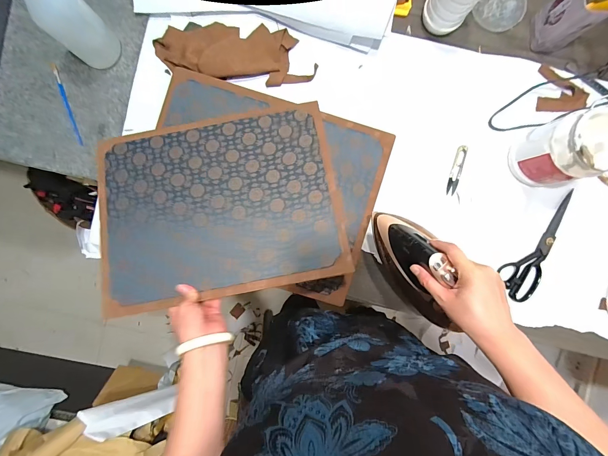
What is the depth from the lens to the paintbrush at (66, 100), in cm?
59.4
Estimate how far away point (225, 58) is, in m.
0.590
